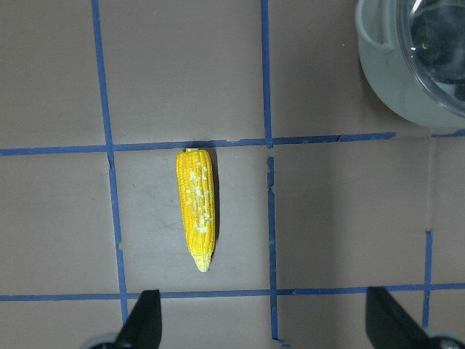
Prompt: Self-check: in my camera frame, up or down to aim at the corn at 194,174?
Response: up

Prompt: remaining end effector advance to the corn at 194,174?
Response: 30.0 cm

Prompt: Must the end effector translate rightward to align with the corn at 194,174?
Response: no

